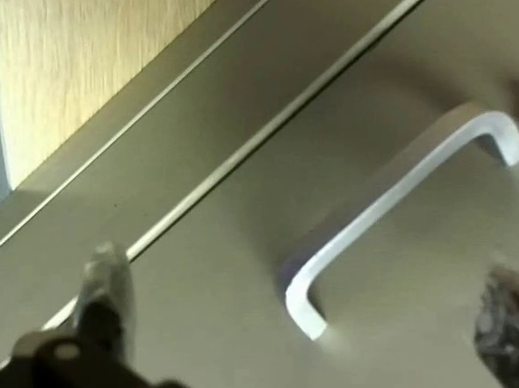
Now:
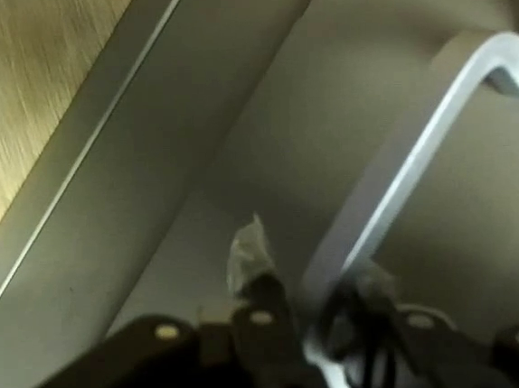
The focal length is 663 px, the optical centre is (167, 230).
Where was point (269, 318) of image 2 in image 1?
on the gripper
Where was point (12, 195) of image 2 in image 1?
[85, 118]
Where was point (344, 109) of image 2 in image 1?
[369, 121]
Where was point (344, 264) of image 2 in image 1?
moved
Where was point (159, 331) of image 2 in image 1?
on the gripper
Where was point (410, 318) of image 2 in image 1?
on the gripper
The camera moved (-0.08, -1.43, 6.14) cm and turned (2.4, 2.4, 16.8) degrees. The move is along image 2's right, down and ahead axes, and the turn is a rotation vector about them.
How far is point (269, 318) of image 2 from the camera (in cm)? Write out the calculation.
Same point in image 1: it moves with the camera, so can't triangulate
Estimated depth ~ 12.8 cm
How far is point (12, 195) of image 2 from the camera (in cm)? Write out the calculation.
Same point in image 1: (85, 118)
Lens distortion: small
Without the rotation = (85, 118) rotated by (-2.4, -2.4, -16.8) degrees = (33, 178)
Parallax in x = 33 - 12 = 21 px
Pixels from centre = 33 - 167 = -134 px
Depth = (focal length * move right - pixels from centre * move ahead) / parallax = (663 * (-0.08) - (-134) * 6.14) / 21 = (-53.04 - (-822.76)) / 21 = 769.72 / 21 = 36.7 cm
